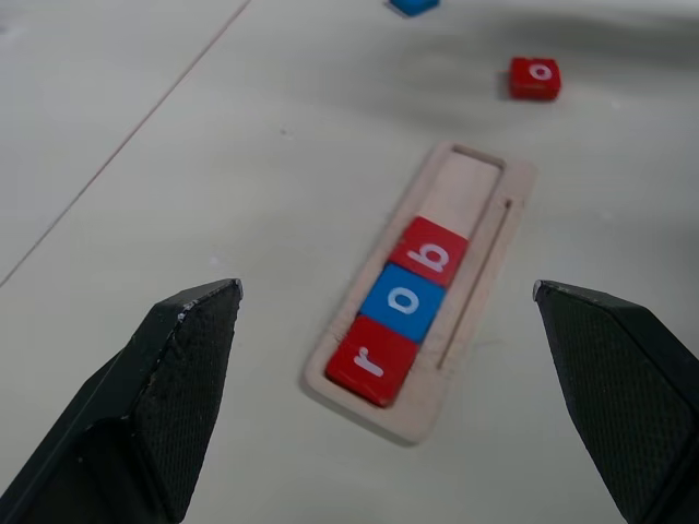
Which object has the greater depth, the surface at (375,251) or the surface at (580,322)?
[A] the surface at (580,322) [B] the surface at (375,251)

[B] the surface at (375,251)

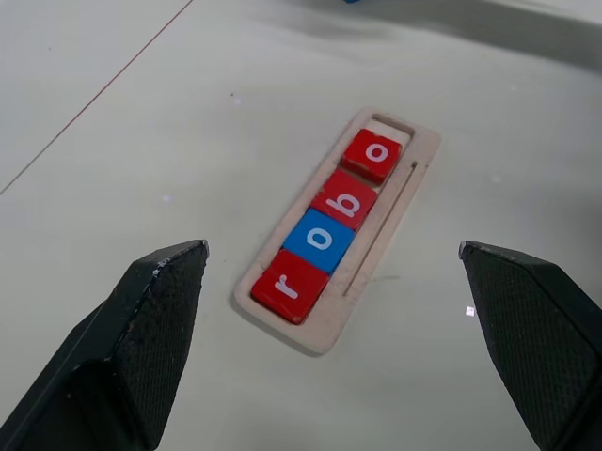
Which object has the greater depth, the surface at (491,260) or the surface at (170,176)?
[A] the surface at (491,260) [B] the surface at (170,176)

[B] the surface at (170,176)

